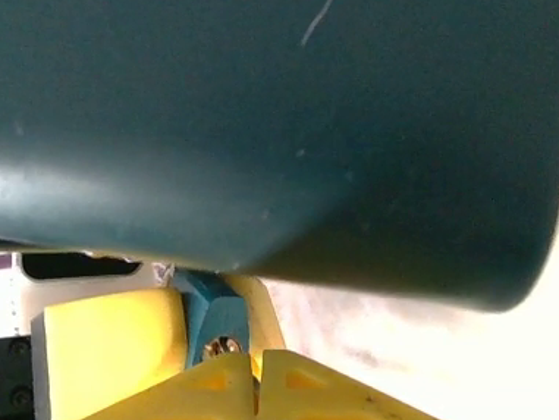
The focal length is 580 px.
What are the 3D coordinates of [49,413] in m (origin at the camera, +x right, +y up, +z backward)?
(-0.051, -0.045, -0.129)

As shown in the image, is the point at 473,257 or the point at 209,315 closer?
the point at 473,257

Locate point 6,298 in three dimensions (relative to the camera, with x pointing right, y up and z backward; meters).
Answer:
(-0.335, -0.109, -0.703)

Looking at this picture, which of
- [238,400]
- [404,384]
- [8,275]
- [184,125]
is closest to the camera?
[184,125]

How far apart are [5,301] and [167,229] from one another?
0.73m

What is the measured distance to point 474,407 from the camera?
0.21 m

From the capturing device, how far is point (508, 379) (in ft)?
0.61

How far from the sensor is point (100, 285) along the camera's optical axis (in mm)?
200

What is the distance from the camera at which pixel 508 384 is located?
186 mm

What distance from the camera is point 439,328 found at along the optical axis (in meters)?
0.22

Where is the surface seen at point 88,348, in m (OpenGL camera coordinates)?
(-0.040, -0.029, -0.122)

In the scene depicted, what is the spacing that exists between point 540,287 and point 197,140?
0.14 meters

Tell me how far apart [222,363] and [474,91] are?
0.05m

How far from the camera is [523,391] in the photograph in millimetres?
180

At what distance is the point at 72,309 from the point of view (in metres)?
0.13

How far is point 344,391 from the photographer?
79mm

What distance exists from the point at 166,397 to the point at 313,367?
0.02 meters

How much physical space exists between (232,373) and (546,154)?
0.05 metres

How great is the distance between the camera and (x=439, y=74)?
2.11 inches

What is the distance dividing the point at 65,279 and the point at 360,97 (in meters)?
0.17

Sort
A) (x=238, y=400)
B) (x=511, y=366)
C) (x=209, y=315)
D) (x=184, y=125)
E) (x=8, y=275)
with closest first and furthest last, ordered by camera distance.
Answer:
(x=184, y=125)
(x=238, y=400)
(x=209, y=315)
(x=511, y=366)
(x=8, y=275)

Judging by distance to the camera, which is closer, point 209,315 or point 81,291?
point 209,315

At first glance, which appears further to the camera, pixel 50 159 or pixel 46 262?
pixel 46 262
